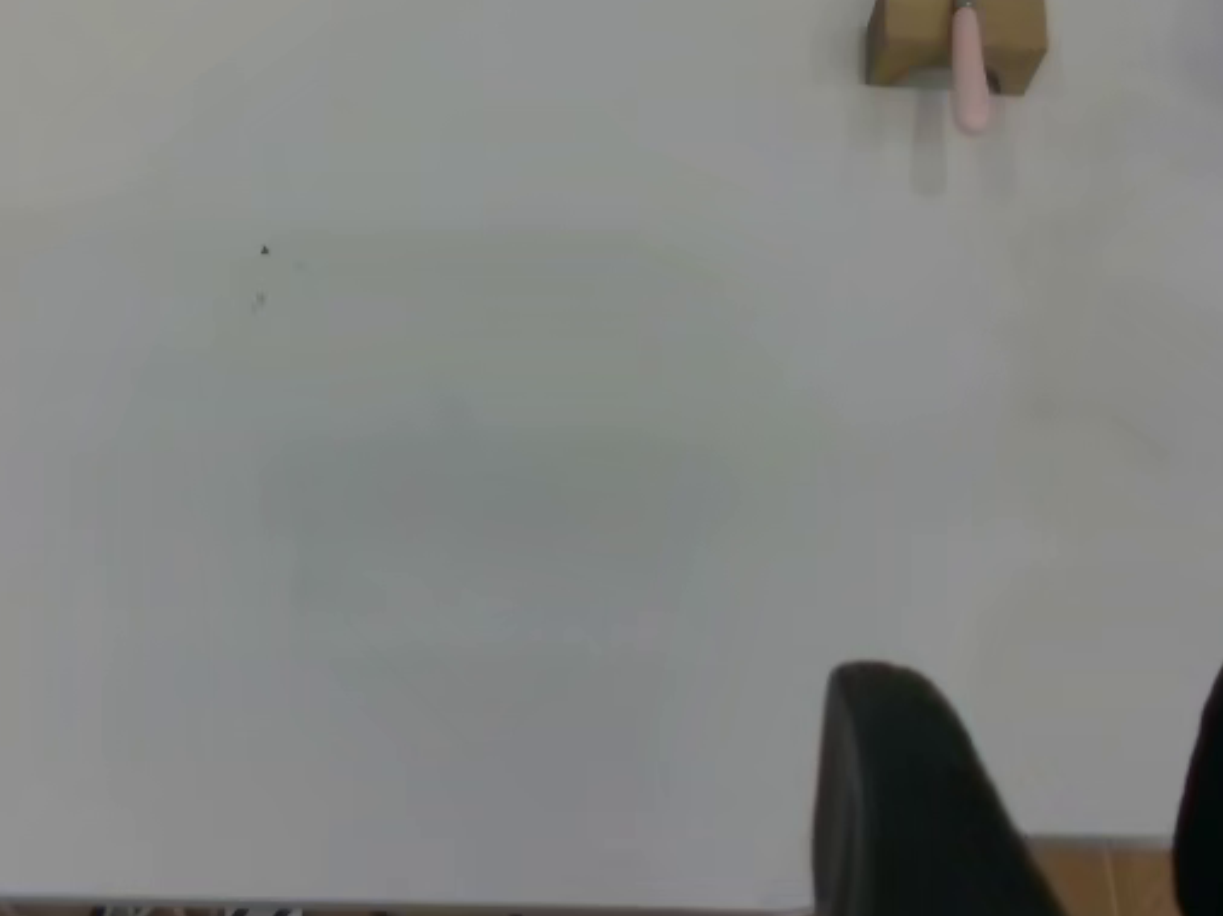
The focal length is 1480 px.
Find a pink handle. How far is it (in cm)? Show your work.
Pixel: (970, 80)
Endpoints: (971, 8), (971, 134)
Size in pixels = 134 - 8 = 126 px
Physical size: about 4.8 cm
Depth = focal length * physical size / size in pixels = 1480 * 4.8 / 126 = 56.4 cm
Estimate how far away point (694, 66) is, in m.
0.58
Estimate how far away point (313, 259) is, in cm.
54.8
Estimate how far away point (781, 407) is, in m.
0.52
